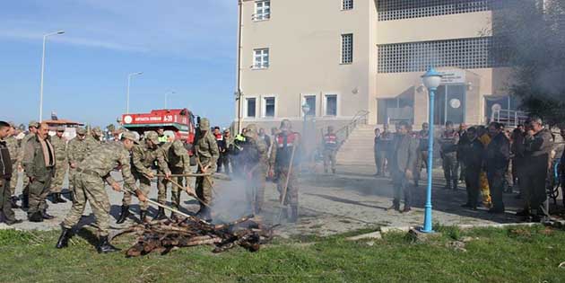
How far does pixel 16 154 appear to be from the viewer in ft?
29.7

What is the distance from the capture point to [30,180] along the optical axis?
26.5 feet

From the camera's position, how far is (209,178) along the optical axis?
26.4 feet

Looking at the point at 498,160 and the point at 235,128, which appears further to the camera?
the point at 235,128

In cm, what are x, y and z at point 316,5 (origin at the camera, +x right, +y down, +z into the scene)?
(203, -817, 2825)

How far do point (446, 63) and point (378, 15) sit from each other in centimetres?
615

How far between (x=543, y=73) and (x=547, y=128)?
3.74 ft

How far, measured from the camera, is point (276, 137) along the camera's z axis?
9562 mm

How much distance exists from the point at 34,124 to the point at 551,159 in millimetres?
10111

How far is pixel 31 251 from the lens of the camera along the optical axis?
5.85 meters

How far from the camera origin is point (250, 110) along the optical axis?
100 ft

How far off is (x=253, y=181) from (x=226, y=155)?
6823 mm

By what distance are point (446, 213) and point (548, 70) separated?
3034 mm

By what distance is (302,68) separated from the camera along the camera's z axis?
28.1 metres

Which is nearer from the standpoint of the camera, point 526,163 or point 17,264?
point 17,264

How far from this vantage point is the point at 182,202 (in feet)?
33.4

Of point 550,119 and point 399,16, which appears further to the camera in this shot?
point 399,16

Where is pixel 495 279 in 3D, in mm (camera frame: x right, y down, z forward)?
(2246, 1456, 4934)

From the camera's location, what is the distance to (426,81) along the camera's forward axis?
23.0 feet

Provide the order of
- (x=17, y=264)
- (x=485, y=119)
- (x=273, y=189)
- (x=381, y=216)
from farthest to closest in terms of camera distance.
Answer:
(x=485, y=119)
(x=273, y=189)
(x=381, y=216)
(x=17, y=264)

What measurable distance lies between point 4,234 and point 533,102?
29.9ft

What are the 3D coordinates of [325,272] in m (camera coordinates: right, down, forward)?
(0.47, 1.40, 5.02)

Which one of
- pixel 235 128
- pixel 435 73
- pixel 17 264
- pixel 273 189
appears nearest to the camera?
pixel 17 264
